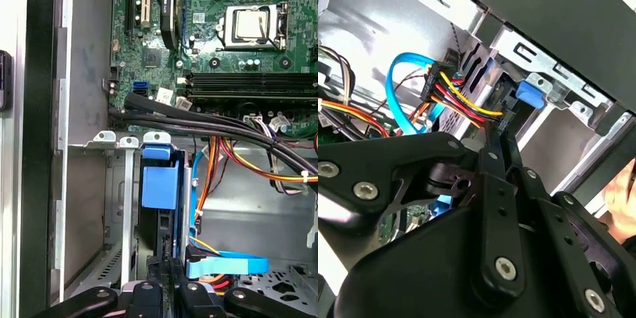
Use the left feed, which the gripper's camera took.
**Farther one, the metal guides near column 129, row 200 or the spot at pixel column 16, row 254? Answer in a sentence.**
It's the spot at pixel column 16, row 254.

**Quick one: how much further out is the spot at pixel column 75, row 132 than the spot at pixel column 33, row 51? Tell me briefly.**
0.076 m more distance.

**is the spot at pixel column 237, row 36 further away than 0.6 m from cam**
No

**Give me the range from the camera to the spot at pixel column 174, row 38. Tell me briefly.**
Roughly 0.265 m.

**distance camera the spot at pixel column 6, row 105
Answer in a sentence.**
The spot at pixel column 6, row 105 sits about 0.338 m away.

